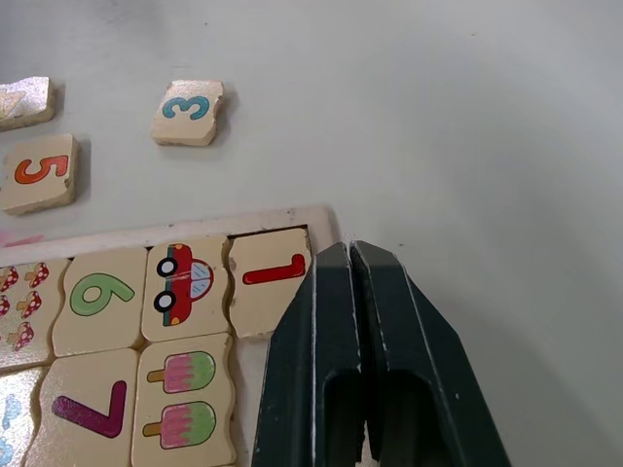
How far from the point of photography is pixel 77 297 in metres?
0.123

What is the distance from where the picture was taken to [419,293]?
0.243 ft

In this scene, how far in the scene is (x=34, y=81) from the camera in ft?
0.587

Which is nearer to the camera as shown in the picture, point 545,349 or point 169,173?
point 545,349

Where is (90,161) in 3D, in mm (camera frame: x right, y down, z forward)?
(-94, -28, 157)

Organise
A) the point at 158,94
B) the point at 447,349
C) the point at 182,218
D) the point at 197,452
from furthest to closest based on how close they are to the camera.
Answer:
the point at 158,94 → the point at 182,218 → the point at 197,452 → the point at 447,349

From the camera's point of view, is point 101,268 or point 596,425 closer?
point 596,425

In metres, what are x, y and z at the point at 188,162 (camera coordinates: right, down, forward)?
(-0.051, -0.027, 0.155)

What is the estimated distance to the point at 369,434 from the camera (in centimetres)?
6.8

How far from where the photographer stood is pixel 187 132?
15.8 centimetres

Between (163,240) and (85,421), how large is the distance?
5.9 cm

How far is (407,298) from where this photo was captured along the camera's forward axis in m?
0.072

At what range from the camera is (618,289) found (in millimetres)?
119

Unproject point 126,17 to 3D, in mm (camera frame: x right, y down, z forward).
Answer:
(-105, -119, 211)

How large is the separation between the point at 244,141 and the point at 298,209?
43mm

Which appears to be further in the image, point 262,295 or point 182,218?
point 182,218

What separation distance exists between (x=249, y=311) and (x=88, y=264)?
2.38 inches

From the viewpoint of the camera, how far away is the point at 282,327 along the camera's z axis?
0.068 metres

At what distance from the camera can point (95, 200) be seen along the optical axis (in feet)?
0.482

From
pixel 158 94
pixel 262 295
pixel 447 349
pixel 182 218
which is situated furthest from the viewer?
pixel 158 94

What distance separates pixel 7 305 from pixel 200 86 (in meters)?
0.115

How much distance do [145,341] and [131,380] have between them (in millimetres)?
11
